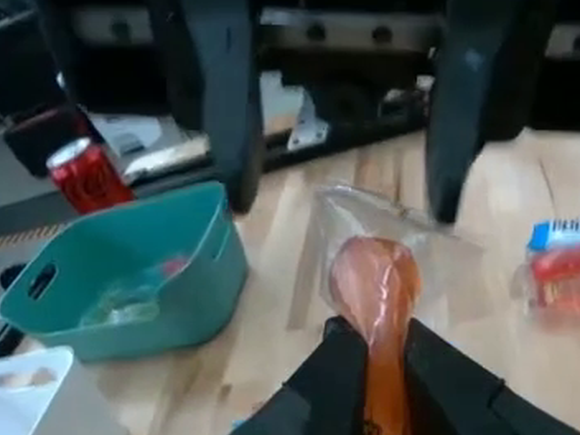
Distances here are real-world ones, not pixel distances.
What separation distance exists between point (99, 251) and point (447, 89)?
20.15 inches

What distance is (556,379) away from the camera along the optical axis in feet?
0.966

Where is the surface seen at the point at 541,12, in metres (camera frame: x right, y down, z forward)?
(0.066, -0.054, 0.138)

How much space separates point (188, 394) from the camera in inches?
16.11

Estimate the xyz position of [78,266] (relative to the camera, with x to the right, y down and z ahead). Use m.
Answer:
(-0.215, 0.050, 0.558)

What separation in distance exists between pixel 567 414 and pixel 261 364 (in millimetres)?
216

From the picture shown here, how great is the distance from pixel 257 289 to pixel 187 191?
0.116 m

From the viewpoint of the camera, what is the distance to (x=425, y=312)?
1.247ft

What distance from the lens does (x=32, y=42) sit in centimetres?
392.5

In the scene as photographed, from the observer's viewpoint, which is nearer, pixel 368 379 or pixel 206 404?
pixel 368 379

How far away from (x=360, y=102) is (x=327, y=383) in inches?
5.07

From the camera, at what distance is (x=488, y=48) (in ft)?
0.419

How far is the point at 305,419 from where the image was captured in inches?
2.52

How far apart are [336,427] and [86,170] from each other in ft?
1.988

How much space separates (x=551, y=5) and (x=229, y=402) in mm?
332

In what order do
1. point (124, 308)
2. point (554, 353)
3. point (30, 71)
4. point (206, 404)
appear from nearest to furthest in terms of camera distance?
point (554, 353) → point (206, 404) → point (124, 308) → point (30, 71)

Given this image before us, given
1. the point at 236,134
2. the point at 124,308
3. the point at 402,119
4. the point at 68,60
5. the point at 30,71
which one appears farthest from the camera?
the point at 30,71

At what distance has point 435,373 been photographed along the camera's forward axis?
77mm

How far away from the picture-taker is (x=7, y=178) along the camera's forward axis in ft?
14.305

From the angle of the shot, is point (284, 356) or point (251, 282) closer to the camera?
point (284, 356)

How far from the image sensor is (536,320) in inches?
13.11

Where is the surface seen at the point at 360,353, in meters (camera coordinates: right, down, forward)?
(0.011, 0.022, 0.085)

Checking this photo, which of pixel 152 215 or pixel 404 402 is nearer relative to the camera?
pixel 404 402
